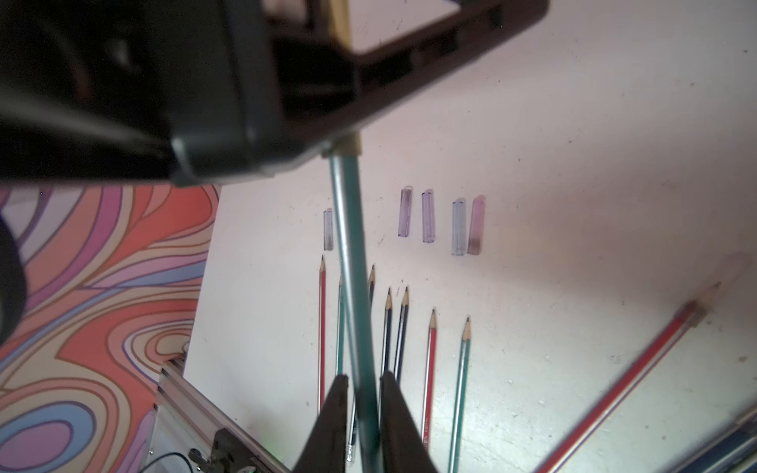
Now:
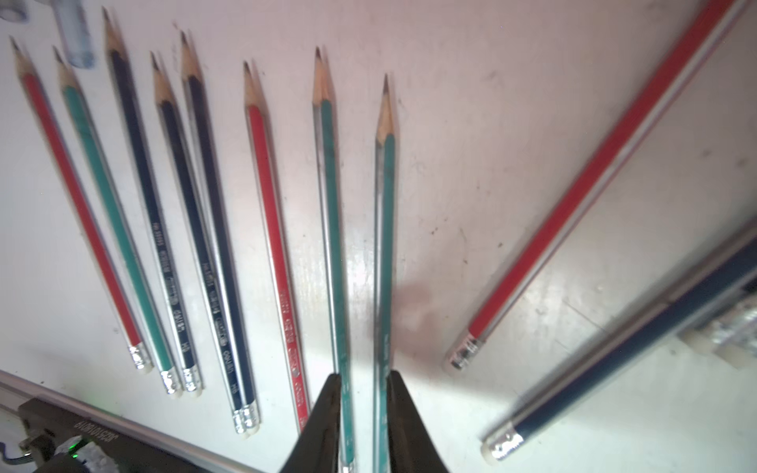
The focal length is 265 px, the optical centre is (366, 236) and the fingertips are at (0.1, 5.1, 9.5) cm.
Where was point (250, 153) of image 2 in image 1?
[427, 348]
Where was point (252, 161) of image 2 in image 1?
[427, 351]
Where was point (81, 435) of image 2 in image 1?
[255, 467]
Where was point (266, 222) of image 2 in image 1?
[426, 380]
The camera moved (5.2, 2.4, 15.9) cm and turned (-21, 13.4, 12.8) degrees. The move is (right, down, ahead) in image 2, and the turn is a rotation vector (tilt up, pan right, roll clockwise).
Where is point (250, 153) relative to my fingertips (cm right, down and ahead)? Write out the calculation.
Match in image 1: (427, 348)
Lens distortion: small
Without the rotation = (427, 348) rotated by (21, -13.4, -12.8) degrees = (372, 236)
Shift in x = 372 - 250 = 122 px
Pixels from centre = 372 - 366 = 6 px
Depth = (focal length * move right - pixels from centre * move ahead) / shift = (265 * 5.2 - 6 * 15.9) / 122 = (1378 - 95.4) / 122 = 1282.6 / 122 = 10.5 cm
Right of the camera: about -4.6 cm
Down from the camera: about -3.0 cm
From the fingertips = (right, down, depth) - fingertips = (-4.6, -3.0, 10.5) - (0.1, 5.1, 9.5) = (-4.7, -8.1, 1.0) cm
Between the fingers? no
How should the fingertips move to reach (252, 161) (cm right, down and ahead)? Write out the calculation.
Match in image 1: (427, 351)
Lens distortion: small
Without the rotation = (427, 351) rotated by (21, -13.4, -12.8) degrees = (373, 238)
Shift in x = 373 - 252 = 121 px
Pixels from centre = 373 - 366 = 7 px
Depth = (focal length * move right - pixels from centre * move ahead) / shift = (265 * 5.2 - 7 * 15.9) / 121 = (1378 - 111.3) / 121 = 1266.7 / 121 = 10.5 cm
Right of the camera: about -4.5 cm
Down from the camera: about -2.7 cm
From the fingertips = (right, down, depth) - fingertips = (-4.5, -2.7, 10.5) - (0.1, 5.1, 9.5) = (-4.6, -7.8, 1.0) cm
Between the fingers? no
